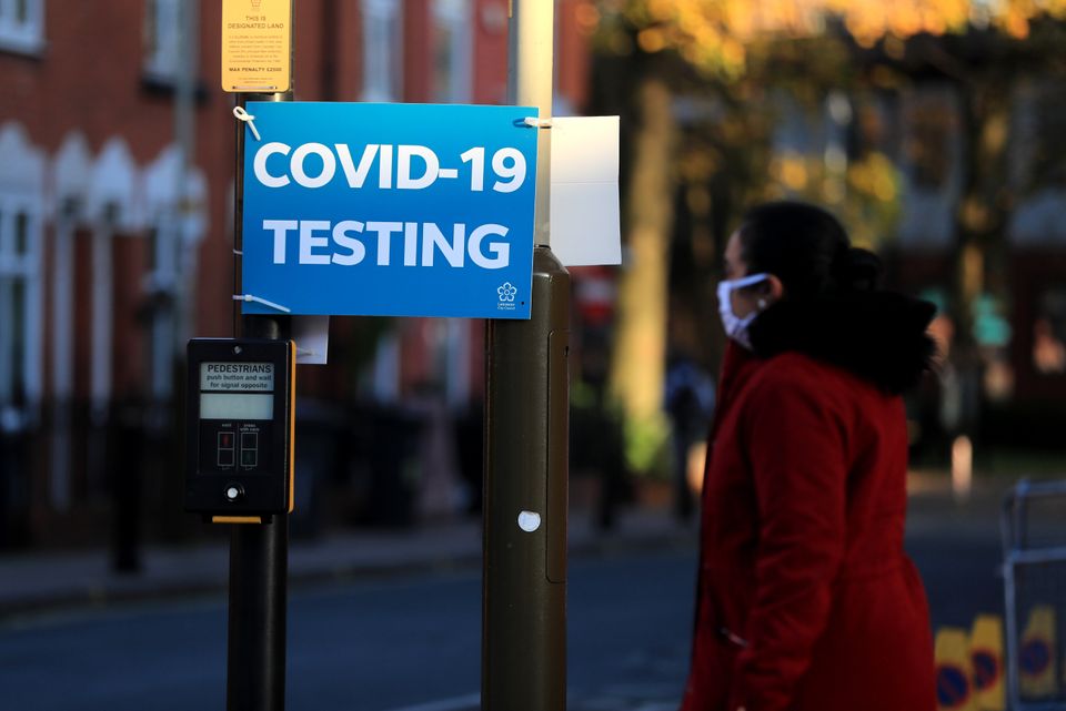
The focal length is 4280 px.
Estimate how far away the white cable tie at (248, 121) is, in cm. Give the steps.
Edge pixels: (233, 109), (260, 138)
Actual size ≈ 9.1 cm
Size in pixels = √((260 - 233)² + (138 - 109)²) = 40 px
Depth = focal length × actual size / size in pixels = 4280 × 9.1 / 40 = 973.7 cm
